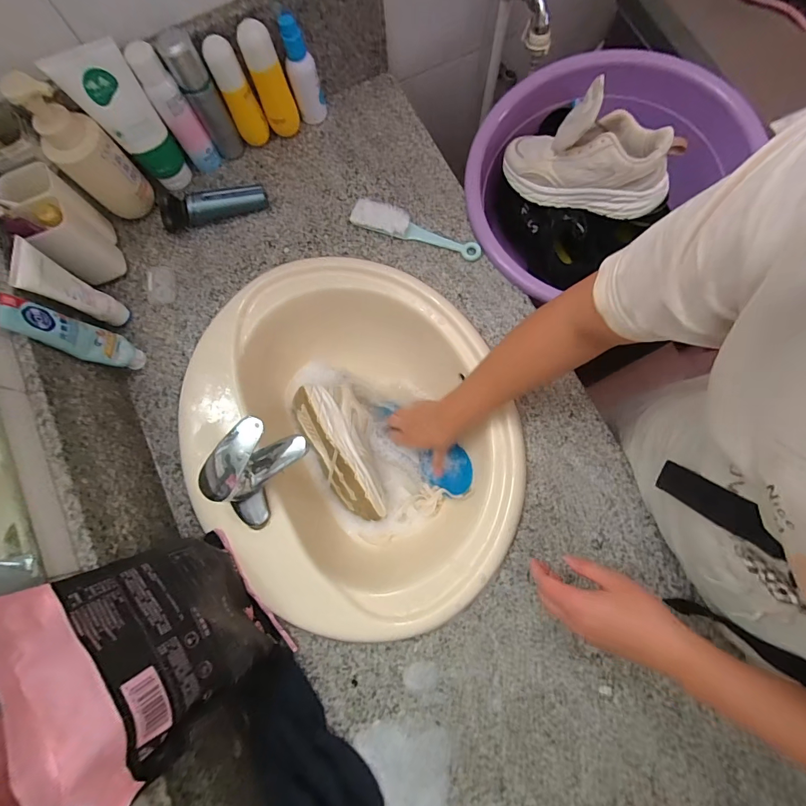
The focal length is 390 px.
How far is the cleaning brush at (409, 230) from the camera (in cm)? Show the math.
Edges: (351, 210), (481, 250)
Physical span parallel to the image plane ≈ 20.7 cm
Span in pixels = √((481 − 351)² + (250 − 210)²) = 136 px
Distance = focal length × physical span ÷ span in pixels = 390 × 20.7 ÷ 136 = 59.4 cm
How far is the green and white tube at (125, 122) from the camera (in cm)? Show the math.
Edges: (54, 54), (190, 183)
Physical span parallel to the image plane ≈ 26.1 cm
Span in pixels = √((190 − 54)² + (183 − 54)²) = 187 px
Distance = focal length × physical span ÷ span in pixels = 390 × 26.1 ÷ 187 = 54.4 cm
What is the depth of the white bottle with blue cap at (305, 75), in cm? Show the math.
Edges: (286, 11), (316, 124)
Physical span parallel to the image plane ≈ 17.7 cm
Span in pixels = √((316 − 286)² + (124 − 11)²) = 117 px
Distance = focal length × physical span ÷ span in pixels = 390 × 17.7 ÷ 117 = 59.0 cm
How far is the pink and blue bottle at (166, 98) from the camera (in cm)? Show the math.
Edges: (132, 42), (213, 171)
Physical span parallel to the image plane ≈ 21.8 cm
Span in pixels = √((213 − 132)² + (171 − 42)²) = 152 px
Distance = focal length × physical span ÷ span in pixels = 390 × 21.8 ÷ 152 = 55.9 cm
